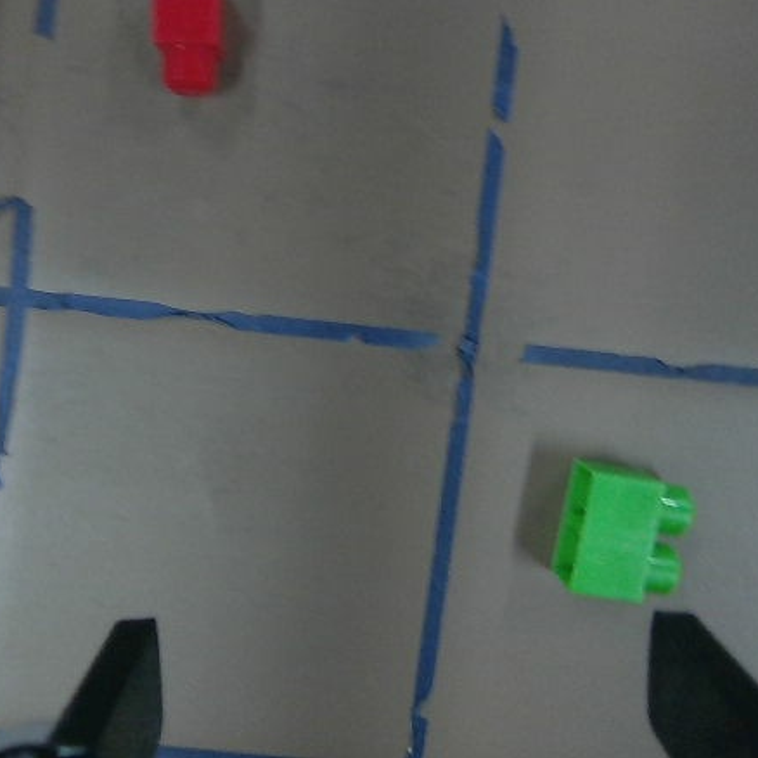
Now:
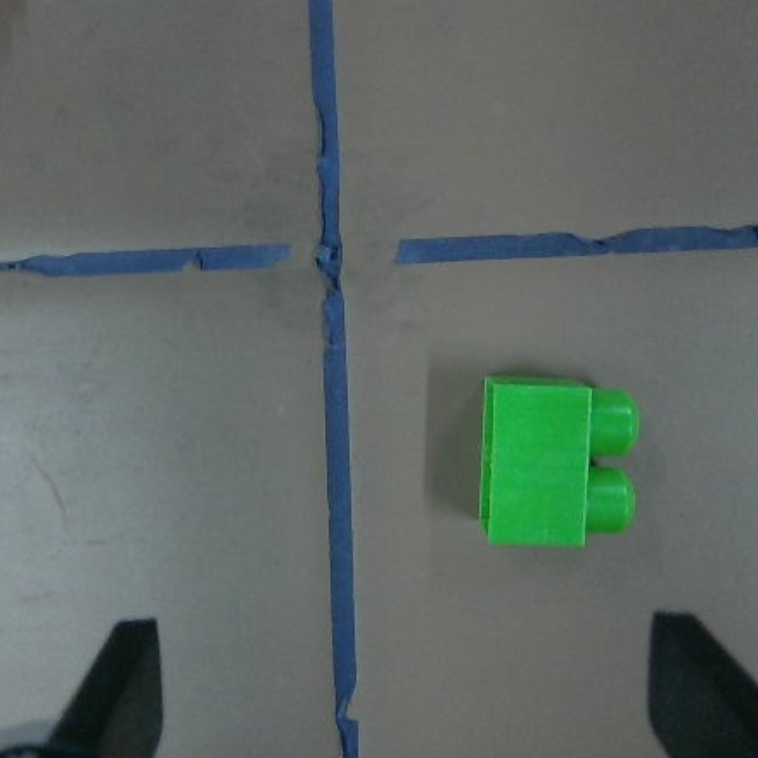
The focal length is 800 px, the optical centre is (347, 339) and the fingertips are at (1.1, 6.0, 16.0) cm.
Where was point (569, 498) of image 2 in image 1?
[634, 564]
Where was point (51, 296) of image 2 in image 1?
[233, 346]
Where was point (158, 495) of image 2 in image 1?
[294, 520]
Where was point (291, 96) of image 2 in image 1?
[460, 218]
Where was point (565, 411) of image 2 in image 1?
[640, 496]
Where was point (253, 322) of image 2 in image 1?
[398, 391]
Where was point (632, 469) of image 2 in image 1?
[682, 548]
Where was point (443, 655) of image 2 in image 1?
[506, 674]
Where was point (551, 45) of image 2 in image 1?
[668, 213]
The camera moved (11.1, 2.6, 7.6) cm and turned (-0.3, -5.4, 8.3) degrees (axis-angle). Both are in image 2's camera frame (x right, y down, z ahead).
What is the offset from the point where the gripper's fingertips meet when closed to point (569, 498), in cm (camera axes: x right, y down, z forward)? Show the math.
In image 1: (634, 564)
Lens distortion: small
Corrected for the turn = (634, 564) rotated by (0.3, 5.4, -8.3) degrees = (753, 518)
Shift in x = 753 - 569 = 184 px
Pixels from centre = 753 - 347 = 406 px
Depth = (focal length × move right - pixels from centre × move ahead) / shift = (800 × 11.1 - 406 × 7.6) / 184 = (8880 - 3085.6) / 184 = 5794.4 / 184 = 31.5 cm
Right of the camera = (x - centre x) × depth / focal length = (569 - 347) × 31.5 / 800 = 8.7 cm
Down from the camera = (y - centre y) × depth / focal length = (498 - 339) × 31.5 / 800 = 6.3 cm
Offset = (right, down, depth) - fingertips = (8.7, 6.3, 31.5) - (1.1, 6.0, 16.0) = (7.6, 0.3, 15.5) cm
Between the fingers? no
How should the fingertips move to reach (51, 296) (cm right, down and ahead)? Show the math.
In image 1: (233, 346)
Lens distortion: small
Corrected for the turn = (233, 346) rotated by (0.3, 5.4, -8.3) degrees = (311, 353)
Shift in x = 311 - 51 = 260 px
Pixels from centre = 311 - 347 = -36 px
Depth = (focal length × move right - pixels from centre × move ahead) / shift = (800 × 11.1 - (-36) × 7.6) / 260 = (8880 - (-273.6)) / 260 = 9153.6 / 260 = 35.2 cm
Right of the camera = (x - centre x) × depth / focal length = (51 - 347) × 35.2 / 800 = -13.0 cm
Down from the camera = (y - centre y) × depth / focal length = (296 - 339) × 35.2 / 800 = -1.9 cm
Offset = (right, down, depth) - fingertips = (-13.0, -1.9, 35.2) - (1.1, 6.0, 16.0) = (-14.1, -7.9, 19.2) cm
Between the fingers? no
